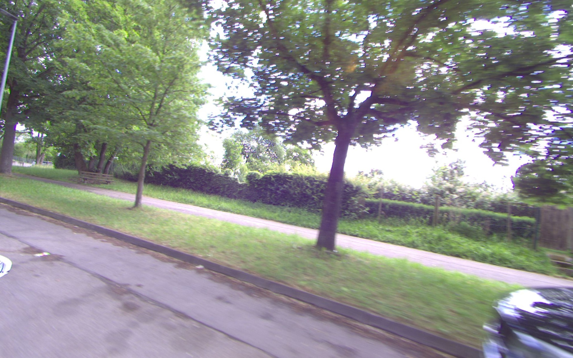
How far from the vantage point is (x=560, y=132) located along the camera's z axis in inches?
223

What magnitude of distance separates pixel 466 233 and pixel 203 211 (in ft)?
37.0

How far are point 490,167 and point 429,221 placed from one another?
6.42 metres

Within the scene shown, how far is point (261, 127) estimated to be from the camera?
25.0 feet

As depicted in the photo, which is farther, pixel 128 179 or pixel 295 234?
pixel 128 179

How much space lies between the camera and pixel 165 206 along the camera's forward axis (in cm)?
1387

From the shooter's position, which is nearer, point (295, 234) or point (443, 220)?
point (295, 234)

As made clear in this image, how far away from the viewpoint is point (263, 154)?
37403mm

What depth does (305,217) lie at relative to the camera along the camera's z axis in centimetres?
1438

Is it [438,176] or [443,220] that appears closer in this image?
[443,220]

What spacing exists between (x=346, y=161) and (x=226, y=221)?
5.26 metres

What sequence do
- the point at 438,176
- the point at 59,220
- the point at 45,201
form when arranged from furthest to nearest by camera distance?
the point at 438,176
the point at 45,201
the point at 59,220

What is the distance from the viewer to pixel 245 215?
49.2 ft

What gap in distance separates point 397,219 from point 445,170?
388 cm

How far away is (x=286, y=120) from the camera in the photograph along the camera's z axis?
7.74m

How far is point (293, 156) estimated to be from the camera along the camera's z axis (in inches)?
1103

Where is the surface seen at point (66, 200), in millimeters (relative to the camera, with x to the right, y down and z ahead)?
(-6891, 410, 9169)

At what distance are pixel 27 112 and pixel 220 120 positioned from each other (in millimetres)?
13214

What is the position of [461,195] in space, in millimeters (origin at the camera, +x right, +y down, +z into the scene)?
(7971, 394, 13506)

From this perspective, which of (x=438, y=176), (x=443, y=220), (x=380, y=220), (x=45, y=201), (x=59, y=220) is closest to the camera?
(x=59, y=220)

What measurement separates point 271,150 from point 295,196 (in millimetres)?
23392

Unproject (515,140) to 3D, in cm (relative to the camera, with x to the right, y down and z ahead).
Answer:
(487, -96, 629)

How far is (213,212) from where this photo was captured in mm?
14283
